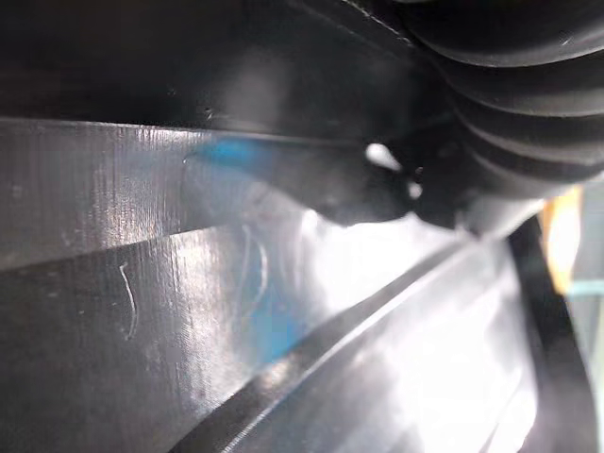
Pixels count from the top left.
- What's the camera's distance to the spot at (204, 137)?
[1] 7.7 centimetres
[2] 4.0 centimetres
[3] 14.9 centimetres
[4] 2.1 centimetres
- 1
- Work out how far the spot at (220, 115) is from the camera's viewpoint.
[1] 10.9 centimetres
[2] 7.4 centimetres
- 2
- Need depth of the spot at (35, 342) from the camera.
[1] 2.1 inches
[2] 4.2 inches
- 1
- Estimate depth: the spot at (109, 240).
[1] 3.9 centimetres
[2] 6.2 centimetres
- 2
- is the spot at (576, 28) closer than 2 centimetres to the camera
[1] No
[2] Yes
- 1
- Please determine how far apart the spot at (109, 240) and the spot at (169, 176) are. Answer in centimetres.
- 2.0 centimetres
